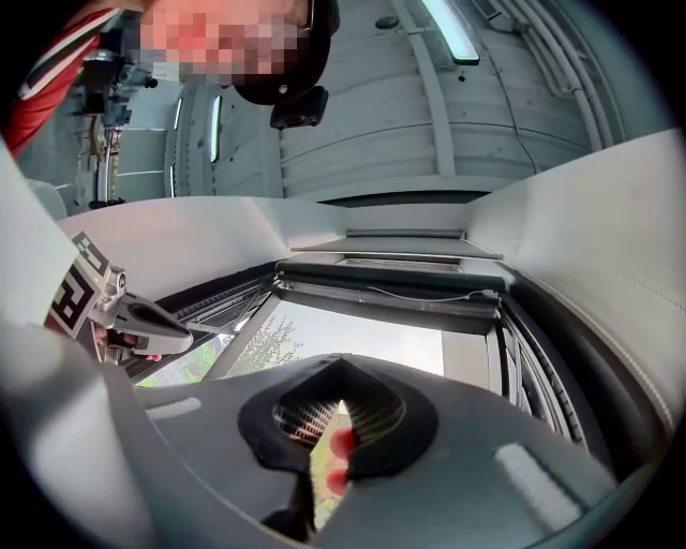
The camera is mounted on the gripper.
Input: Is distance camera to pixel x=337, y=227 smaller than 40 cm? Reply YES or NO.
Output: NO
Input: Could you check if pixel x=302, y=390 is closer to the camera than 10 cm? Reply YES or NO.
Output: YES
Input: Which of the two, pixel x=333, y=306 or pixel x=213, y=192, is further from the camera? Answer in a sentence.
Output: Given pixel x=333, y=306 and pixel x=213, y=192, the farther one from the lens is pixel x=213, y=192.
